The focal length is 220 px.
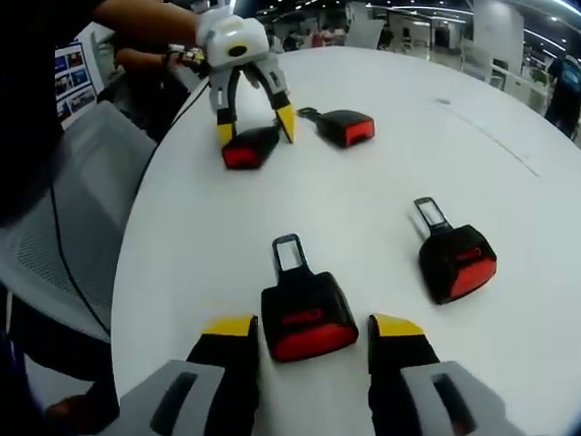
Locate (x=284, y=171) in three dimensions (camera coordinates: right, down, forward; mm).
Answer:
(-6, -50, 228)

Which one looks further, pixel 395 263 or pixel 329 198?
pixel 329 198

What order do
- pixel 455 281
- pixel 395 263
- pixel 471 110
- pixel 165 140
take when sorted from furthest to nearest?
1. pixel 165 140
2. pixel 471 110
3. pixel 395 263
4. pixel 455 281

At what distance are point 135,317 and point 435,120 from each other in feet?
1.505

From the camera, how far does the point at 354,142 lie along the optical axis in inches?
9.47

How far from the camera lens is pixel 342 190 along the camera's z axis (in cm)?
19.1

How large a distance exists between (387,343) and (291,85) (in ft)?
1.883

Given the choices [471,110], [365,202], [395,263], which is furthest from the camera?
[471,110]

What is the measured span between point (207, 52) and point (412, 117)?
0.304 m

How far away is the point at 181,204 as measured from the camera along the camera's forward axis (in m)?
0.232

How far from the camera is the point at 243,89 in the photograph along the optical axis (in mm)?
577

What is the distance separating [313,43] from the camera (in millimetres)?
3895

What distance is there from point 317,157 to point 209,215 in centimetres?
13.2

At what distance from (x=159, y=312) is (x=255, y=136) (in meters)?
0.214

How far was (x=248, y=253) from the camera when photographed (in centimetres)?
16.6

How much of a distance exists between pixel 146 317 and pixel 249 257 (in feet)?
0.367

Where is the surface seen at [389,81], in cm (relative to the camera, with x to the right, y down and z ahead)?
(24.1, -34.6, 42.0)

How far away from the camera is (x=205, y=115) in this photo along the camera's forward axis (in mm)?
470

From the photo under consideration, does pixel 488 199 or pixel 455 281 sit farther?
pixel 488 199

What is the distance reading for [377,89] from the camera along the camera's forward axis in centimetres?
37.7

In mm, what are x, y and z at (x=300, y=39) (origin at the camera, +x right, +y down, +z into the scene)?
(138, -4388, 3915)

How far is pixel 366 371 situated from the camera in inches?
3.68

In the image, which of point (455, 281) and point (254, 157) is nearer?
point (455, 281)
